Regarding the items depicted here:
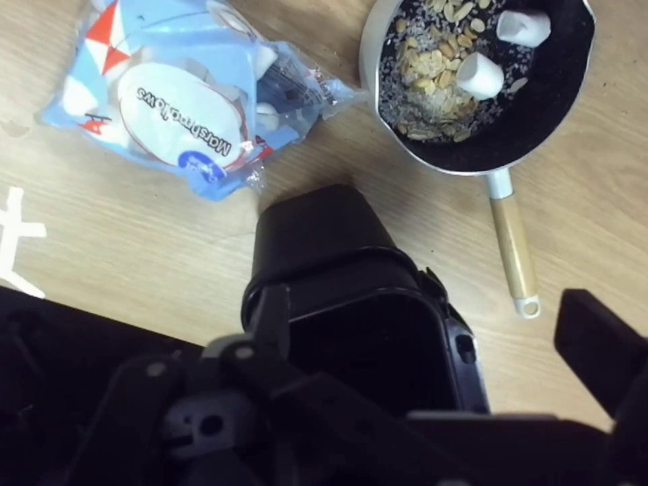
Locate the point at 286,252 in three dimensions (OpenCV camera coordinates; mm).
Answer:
(-26, 6, 340)

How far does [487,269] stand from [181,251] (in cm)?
31.9

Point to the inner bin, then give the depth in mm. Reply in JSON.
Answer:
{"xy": [368, 289], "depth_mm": 284}

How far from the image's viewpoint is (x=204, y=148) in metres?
0.357

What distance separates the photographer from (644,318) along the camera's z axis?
0.591 m

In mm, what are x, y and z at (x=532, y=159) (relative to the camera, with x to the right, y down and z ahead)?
(204, -82, 480)

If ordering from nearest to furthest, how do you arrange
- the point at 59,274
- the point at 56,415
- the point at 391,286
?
the point at 391,286 < the point at 59,274 < the point at 56,415

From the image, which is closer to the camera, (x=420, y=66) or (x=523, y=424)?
(x=523, y=424)

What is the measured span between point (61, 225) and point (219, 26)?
23.7 centimetres

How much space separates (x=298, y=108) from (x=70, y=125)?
0.173m

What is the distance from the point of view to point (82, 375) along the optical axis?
127.7cm

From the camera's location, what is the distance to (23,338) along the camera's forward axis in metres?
1.196

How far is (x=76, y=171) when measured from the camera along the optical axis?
1.421ft

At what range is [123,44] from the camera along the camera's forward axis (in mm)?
338

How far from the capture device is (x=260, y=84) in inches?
16.37

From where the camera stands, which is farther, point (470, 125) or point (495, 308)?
point (495, 308)

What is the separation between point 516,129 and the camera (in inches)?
16.67

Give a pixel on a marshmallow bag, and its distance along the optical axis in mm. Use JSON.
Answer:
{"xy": [185, 102], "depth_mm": 348}

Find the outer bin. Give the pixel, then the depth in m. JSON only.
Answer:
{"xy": [320, 225], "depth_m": 0.368}

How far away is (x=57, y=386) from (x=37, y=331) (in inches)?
6.57
